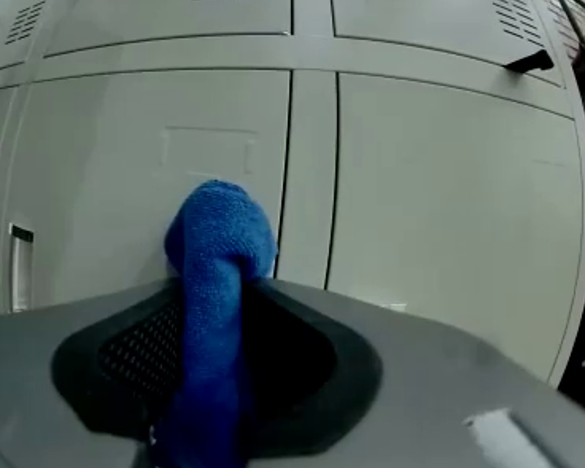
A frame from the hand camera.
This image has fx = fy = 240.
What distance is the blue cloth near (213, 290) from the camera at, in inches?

3.3 in.

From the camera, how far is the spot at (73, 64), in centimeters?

11.9 cm.

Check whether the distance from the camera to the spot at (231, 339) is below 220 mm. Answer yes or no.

Yes.

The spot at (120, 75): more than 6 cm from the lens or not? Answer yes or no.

Yes.

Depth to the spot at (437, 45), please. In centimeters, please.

14.4 cm.

